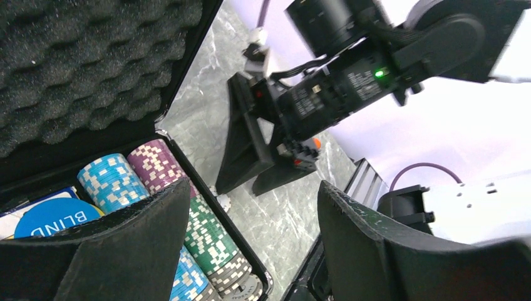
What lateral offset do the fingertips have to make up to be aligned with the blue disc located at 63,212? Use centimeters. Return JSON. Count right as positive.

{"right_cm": -13.8}

